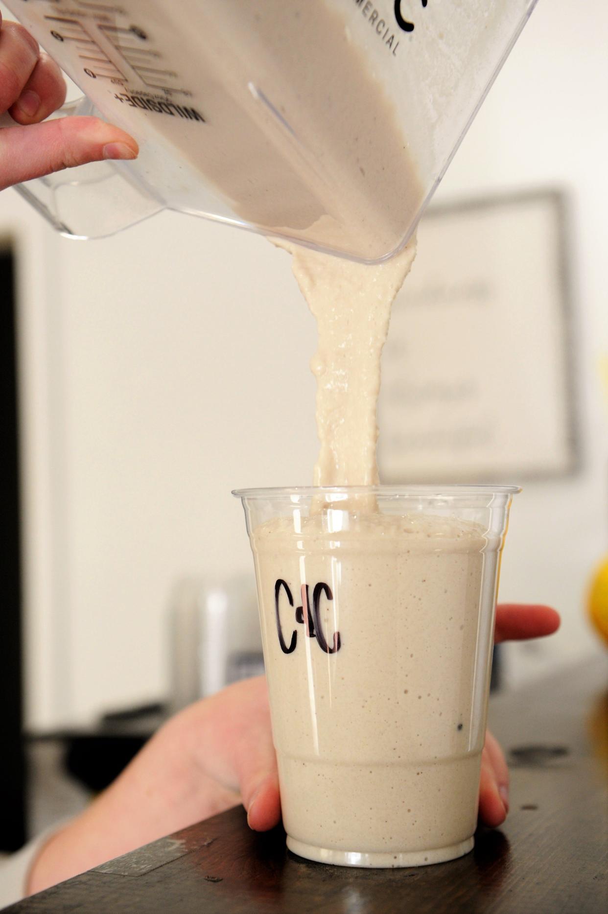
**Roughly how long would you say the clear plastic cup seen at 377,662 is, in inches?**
5.4 inches

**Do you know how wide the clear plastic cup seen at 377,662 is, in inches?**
3.2 inches

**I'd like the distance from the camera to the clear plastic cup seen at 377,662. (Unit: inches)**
20.4 inches

